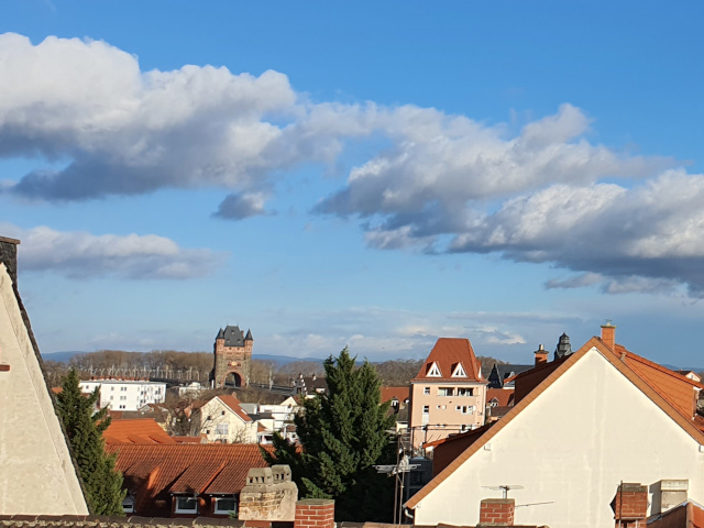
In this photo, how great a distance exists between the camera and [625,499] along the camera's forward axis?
55.5ft

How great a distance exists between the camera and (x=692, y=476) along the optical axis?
1986 cm

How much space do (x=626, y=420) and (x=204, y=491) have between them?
71.3 ft

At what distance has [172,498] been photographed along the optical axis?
3868 cm

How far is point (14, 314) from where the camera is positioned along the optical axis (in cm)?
1502

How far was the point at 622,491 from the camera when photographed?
1738cm

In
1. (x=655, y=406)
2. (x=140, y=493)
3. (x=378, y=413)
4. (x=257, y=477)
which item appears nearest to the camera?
(x=257, y=477)

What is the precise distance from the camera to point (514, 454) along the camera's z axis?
20.7 m

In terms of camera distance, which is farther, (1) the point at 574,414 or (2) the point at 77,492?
(1) the point at 574,414

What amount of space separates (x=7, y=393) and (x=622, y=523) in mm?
10961

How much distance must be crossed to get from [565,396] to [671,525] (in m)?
4.62

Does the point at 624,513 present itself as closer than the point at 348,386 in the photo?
Yes

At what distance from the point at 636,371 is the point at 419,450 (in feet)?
110

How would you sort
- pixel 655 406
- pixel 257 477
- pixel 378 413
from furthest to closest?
pixel 378 413 > pixel 655 406 > pixel 257 477

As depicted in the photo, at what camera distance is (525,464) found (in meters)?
20.6

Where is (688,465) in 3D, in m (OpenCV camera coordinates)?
(7.30, 4.38, 19.92)

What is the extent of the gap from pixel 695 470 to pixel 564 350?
135ft

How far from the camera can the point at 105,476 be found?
2807 centimetres

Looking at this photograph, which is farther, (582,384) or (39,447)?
(582,384)

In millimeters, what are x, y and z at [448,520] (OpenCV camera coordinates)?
(2157, 5752, 20603)

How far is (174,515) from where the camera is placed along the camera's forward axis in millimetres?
38645

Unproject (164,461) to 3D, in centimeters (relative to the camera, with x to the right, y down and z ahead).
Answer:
(-838, 883, 4128)

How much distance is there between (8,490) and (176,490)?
24493 mm
